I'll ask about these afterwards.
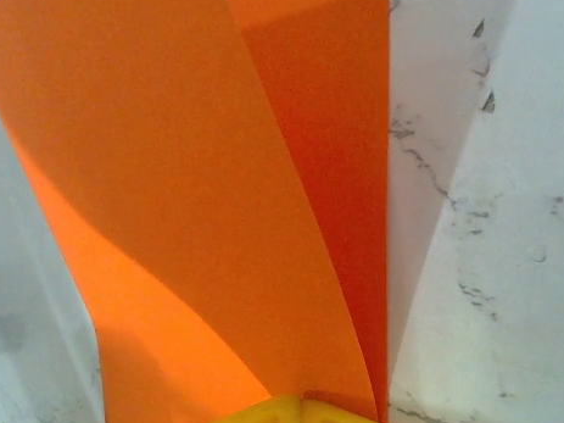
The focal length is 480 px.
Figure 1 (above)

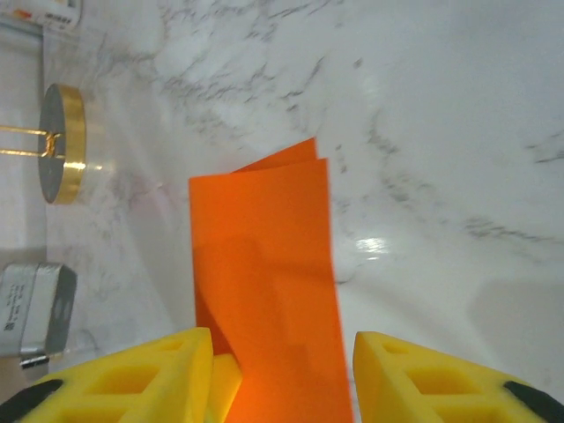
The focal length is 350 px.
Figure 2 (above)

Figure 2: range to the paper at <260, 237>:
7.3 in
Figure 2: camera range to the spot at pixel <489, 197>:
4.4 in
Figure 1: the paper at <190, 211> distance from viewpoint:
4.2 in
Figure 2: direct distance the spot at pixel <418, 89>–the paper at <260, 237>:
4.1 in
